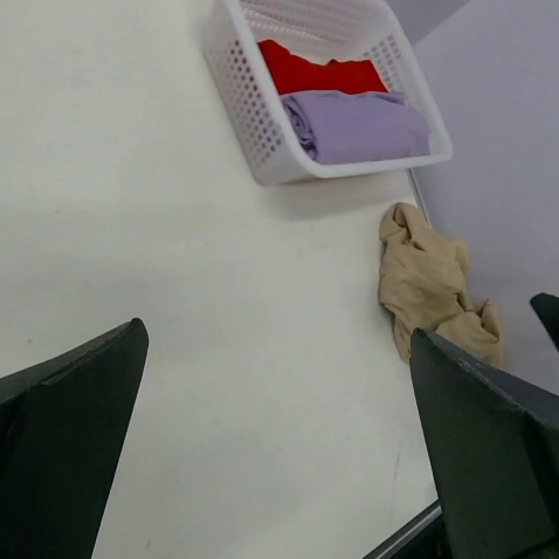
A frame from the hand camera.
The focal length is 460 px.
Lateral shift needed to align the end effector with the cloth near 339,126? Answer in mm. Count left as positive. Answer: -51
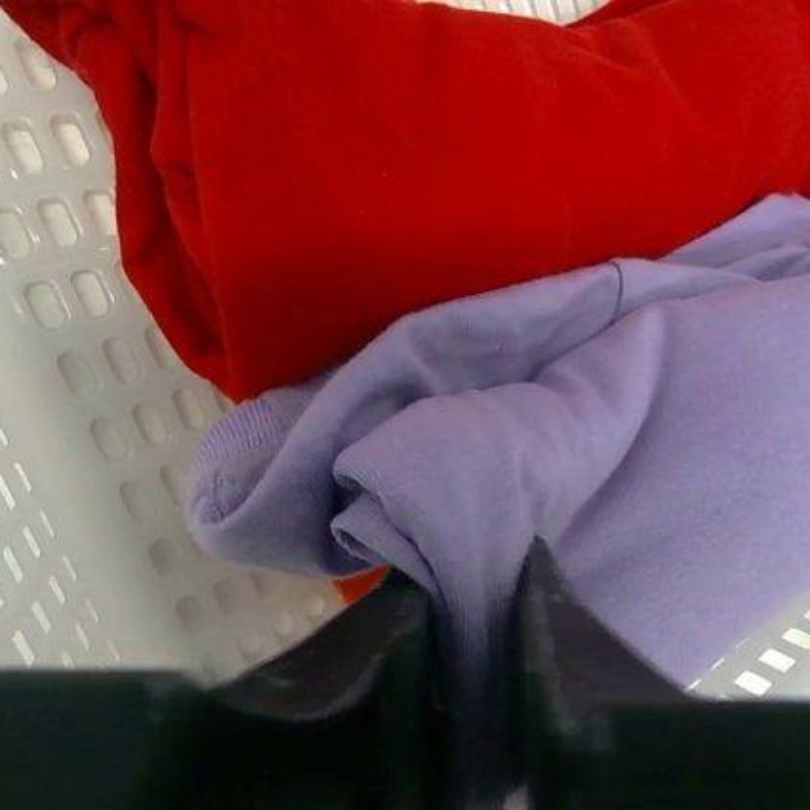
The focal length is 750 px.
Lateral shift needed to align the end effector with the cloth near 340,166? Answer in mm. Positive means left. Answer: 29
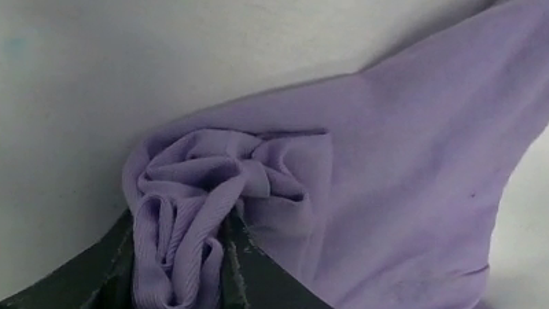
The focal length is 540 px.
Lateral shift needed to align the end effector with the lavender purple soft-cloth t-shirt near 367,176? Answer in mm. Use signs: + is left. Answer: -58
